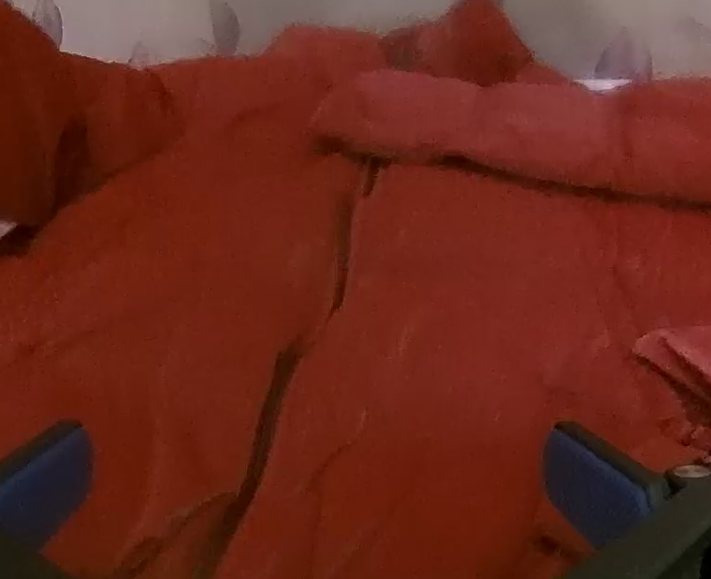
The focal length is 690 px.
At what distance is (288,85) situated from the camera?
1.727ft

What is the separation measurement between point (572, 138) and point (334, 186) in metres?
0.150

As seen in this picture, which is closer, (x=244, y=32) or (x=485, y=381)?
(x=485, y=381)

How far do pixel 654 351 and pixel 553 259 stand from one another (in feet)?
0.263

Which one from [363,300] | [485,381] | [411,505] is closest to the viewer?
[411,505]

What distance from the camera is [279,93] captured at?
1.715 feet

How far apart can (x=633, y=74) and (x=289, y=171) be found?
13.57 inches

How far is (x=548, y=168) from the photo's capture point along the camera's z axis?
396mm

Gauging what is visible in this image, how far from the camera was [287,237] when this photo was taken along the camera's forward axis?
37.9cm

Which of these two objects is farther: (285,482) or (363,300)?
(363,300)

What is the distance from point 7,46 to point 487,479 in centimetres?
37.0

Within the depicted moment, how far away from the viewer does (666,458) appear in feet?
0.796

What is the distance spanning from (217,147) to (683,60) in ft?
1.370

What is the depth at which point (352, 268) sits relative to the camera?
350 millimetres

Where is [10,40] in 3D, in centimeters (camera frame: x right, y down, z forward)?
(-21.7, -15.6, 37.7)

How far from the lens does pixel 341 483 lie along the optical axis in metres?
0.245

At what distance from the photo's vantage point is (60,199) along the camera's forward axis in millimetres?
438

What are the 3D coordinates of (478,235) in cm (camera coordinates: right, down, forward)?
(6.5, -2.8, 36.1)

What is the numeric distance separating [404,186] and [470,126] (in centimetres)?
6.3

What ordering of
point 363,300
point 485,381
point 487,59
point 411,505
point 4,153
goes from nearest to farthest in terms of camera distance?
point 411,505
point 485,381
point 363,300
point 4,153
point 487,59

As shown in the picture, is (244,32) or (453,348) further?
(244,32)

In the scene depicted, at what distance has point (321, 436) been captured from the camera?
26.2 centimetres

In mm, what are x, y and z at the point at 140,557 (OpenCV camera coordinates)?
(-73, 94, 220)
